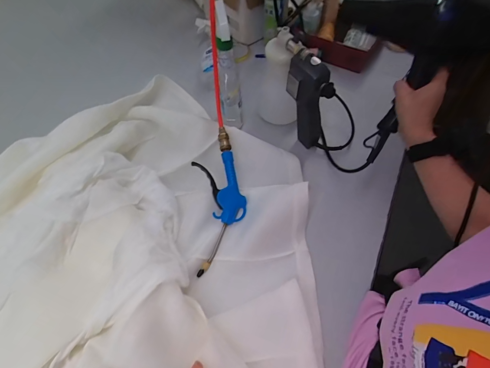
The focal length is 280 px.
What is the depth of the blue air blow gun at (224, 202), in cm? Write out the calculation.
Edges: (223, 127), (197, 276)
Actual size ≈ 29.3 cm
Apparent size = √((223 - 197)² + (276 - 127)²) = 151 px
Depth = focal length × actual size / apparent size = 280 × 29.3 / 151 = 54.3 cm
